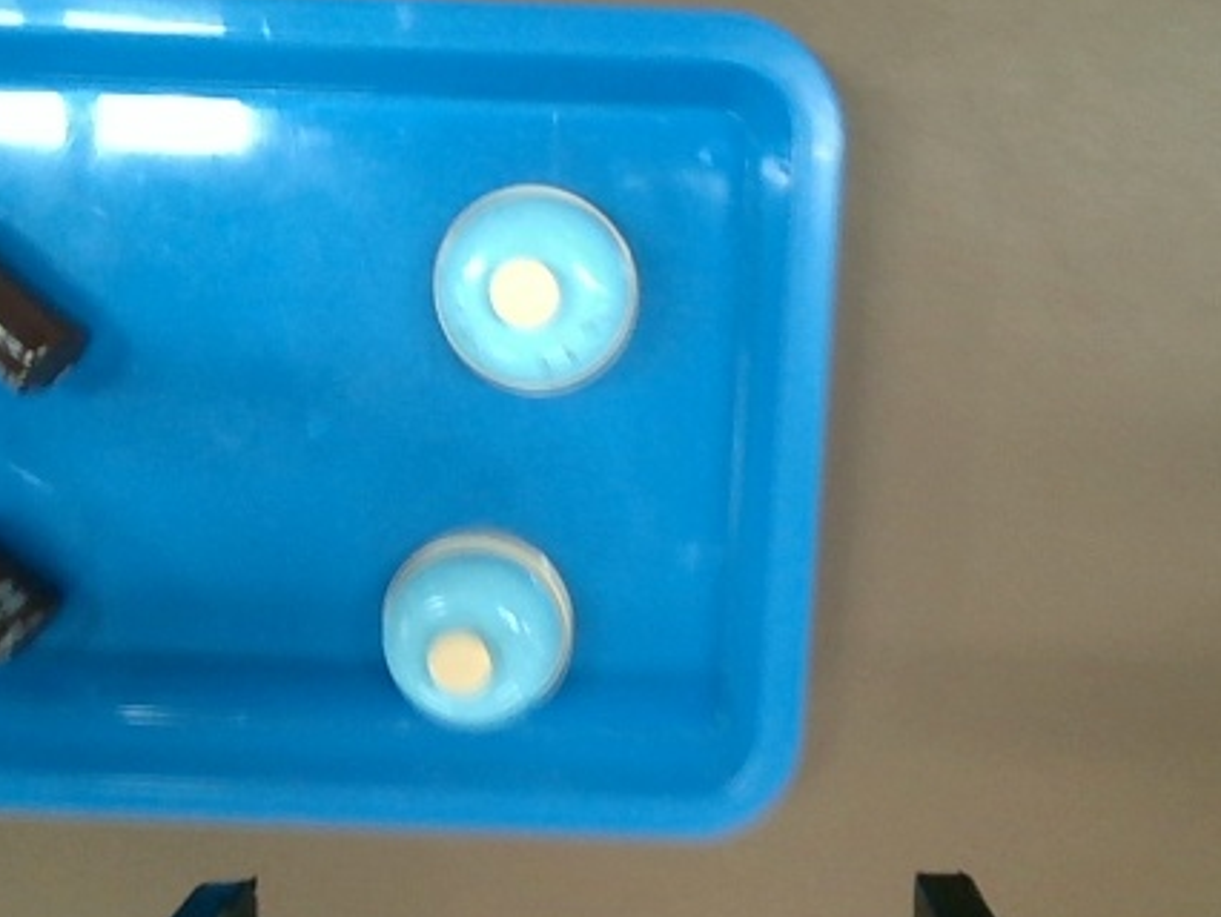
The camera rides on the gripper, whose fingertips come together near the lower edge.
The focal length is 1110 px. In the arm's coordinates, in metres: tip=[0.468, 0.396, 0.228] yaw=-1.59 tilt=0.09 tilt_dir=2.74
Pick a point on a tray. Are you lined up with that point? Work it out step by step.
Tray: at (230, 176)
Spot straight below the gripper: (643, 540)
Error right in the picture ≈ -0.132 m
Error up in the picture ≈ 0.123 m
Picture right, in the arm's axes = (cos(yaw), sin(yaw)) = (cos(-1.59), sin(-1.59)) = (-0.019, -1.000)
Picture up, in the arm's axes = (-sin(yaw), cos(yaw)) = (1.000, -0.019)
Move = error right × picture right + error up × picture up = -0.132 × (-0.019, -1.000) + 0.123 × (1.000, -0.019) = (0.126, 0.130) m
Goal = tip + move = (0.468, 0.396) + (0.126, 0.130) = (0.594, 0.526) m
Length of the move = √(0.126² + 0.130²) = 0.181 m
Lined up (within 0.02 m)? 0.181 ≥ 0.02, so no
